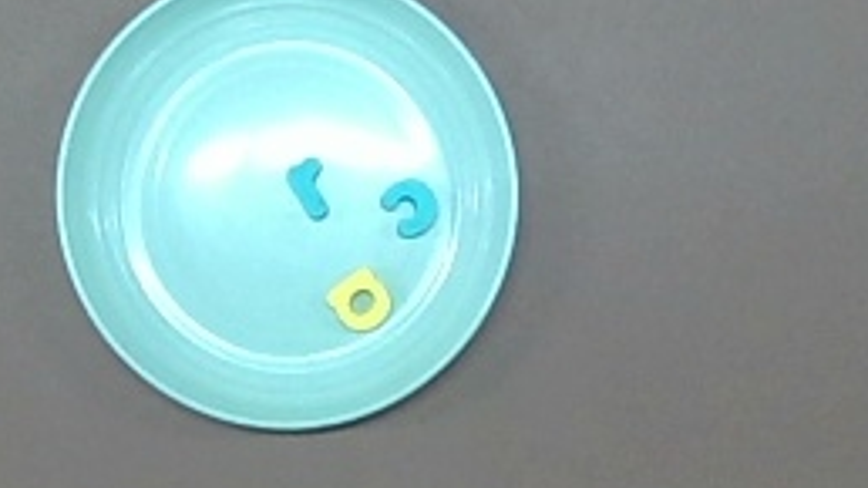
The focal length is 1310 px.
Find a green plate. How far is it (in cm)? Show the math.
Pixel: (284, 163)
Endpoints: (58, 196), (516, 196)
Size in the image = 516 - 58 = 458 px
Physical size ≈ 19.6 cm
Depth = focal length × physical size / size in the image = 1310 × 19.6 / 458 = 56.1 cm
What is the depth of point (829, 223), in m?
0.582
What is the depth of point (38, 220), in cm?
58.4
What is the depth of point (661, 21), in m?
0.572
